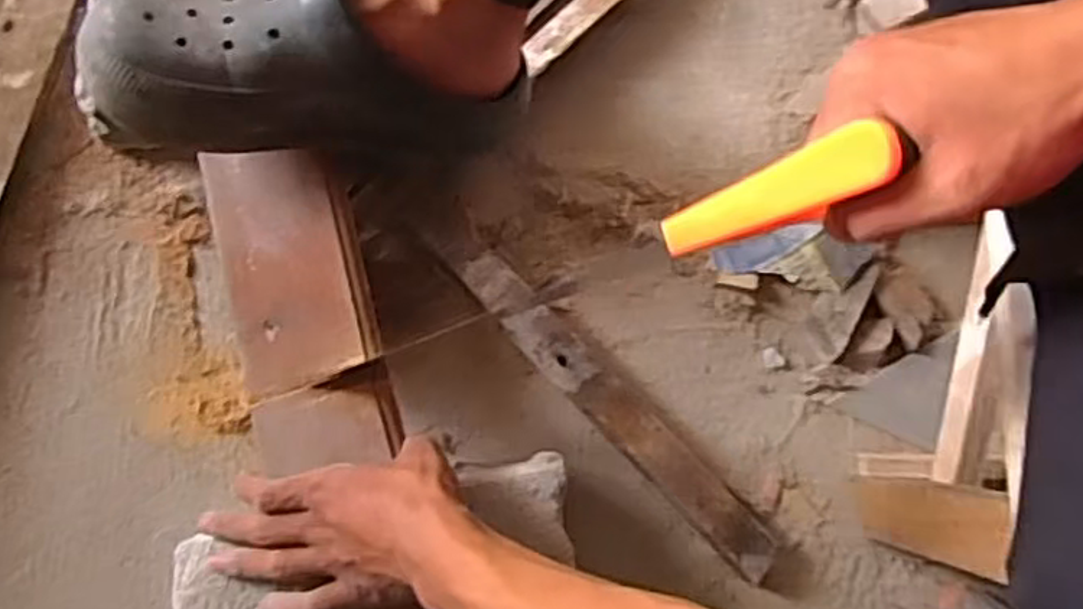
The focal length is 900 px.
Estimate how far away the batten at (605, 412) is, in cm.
62.8
